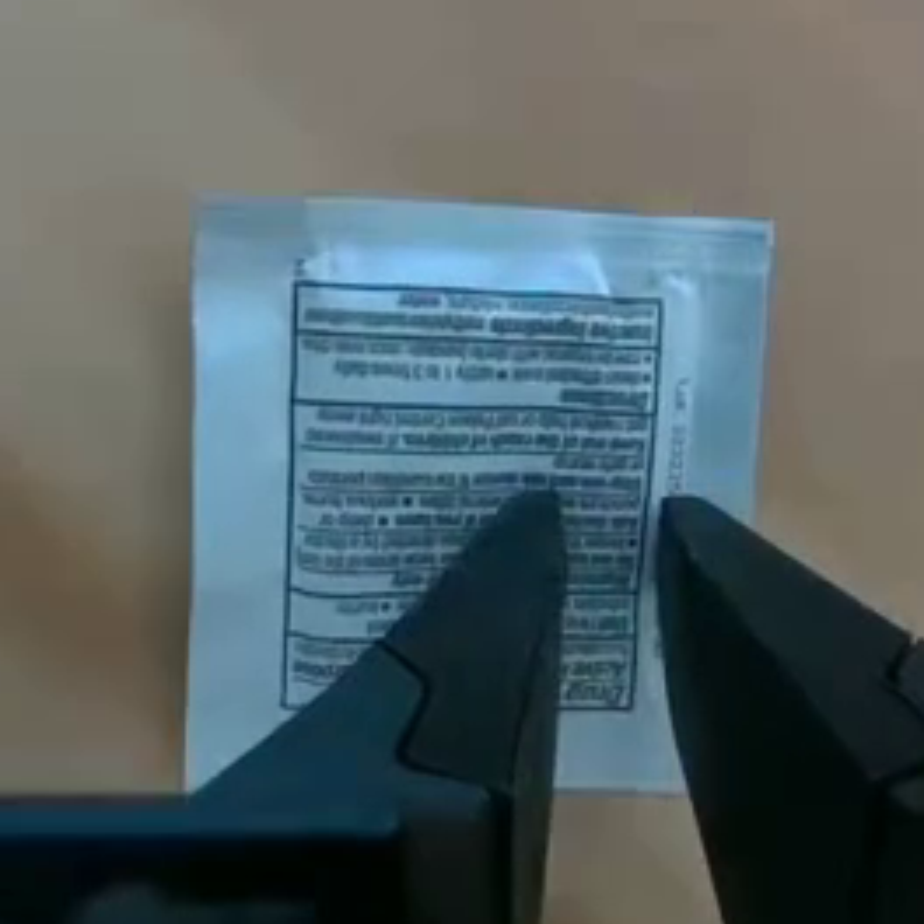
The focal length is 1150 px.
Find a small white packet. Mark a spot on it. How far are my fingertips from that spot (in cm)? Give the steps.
Where the fingertips would meet: at (632, 563), depth ~ 10.9 cm
Small white packet: at (467, 355), depth ~ 10.4 cm
Forward = object depth - fingertip depth = 10.4 - 10.9 = -0.5 cm
Right of the fingertips ~ -1.5 cm
Down from the fingertips ~ -2.0 cm
Straight-line distance = sqrt(forward**2 + right**2 + down**2) = sqrt((-0.5)**2 + (-1.5)**2 + (-2.0)**2) = 2.5 cm
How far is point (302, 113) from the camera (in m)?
0.101
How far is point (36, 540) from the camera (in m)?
0.103
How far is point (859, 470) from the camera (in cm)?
11.0
